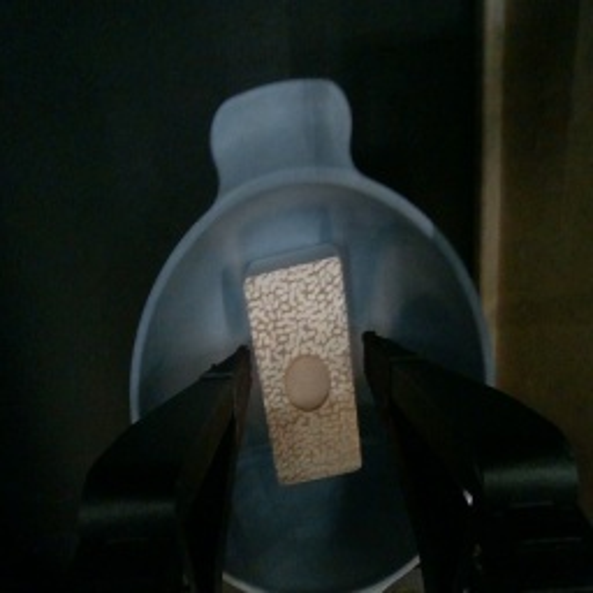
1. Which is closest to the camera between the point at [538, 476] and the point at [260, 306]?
The point at [538, 476].
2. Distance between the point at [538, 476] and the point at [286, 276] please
About 90 millimeters.
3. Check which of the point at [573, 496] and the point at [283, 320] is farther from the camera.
The point at [283, 320].
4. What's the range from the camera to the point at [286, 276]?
About 137 millimeters.
